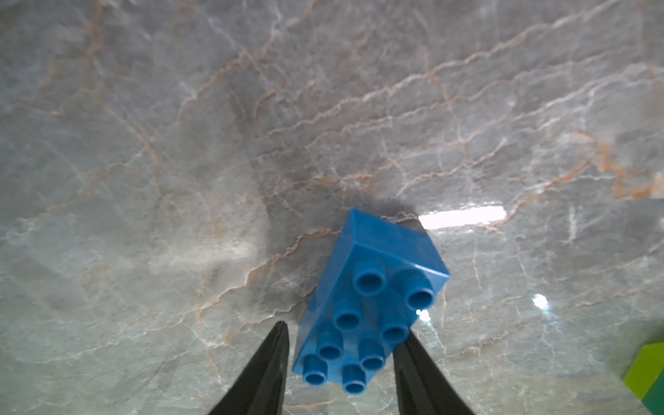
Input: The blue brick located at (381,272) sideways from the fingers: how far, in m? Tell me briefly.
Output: Estimate: 0.012 metres right.
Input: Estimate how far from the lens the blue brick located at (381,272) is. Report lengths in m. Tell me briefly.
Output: 0.062 metres.
